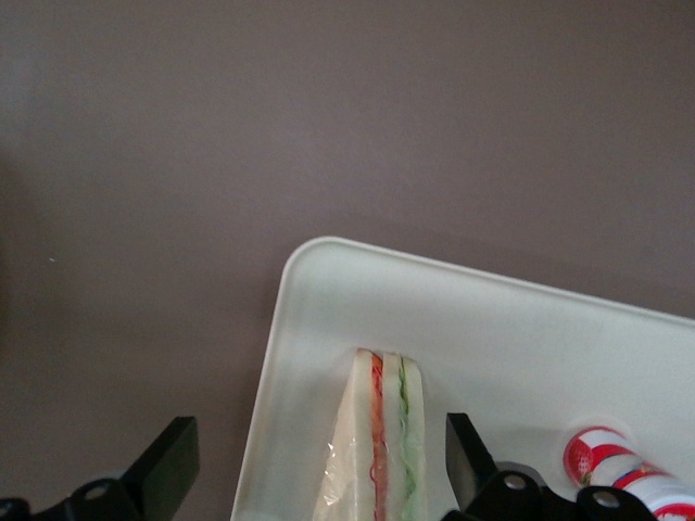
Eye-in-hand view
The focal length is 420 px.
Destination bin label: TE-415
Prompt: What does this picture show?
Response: It shows a white tray holding a wrapped sandwich and a red and white item, with your black gripper fingers in view.

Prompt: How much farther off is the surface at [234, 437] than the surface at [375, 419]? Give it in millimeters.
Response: approx. 49 mm

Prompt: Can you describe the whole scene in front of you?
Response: A white tray with rounded corners sits on a plain brownish-grey surface. Inside it are a wrapped sandwich with red and green fillings and a red and white item near the right edge. Your two black gripper fingers reach in from the bottom of the view.

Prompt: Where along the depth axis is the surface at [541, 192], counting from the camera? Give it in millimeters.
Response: approx. 295 mm

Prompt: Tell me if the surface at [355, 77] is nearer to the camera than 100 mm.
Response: no

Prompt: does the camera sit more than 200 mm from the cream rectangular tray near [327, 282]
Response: yes

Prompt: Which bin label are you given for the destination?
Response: Bin TE-415

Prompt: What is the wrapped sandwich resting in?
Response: The sandwich is resting in a white tray.

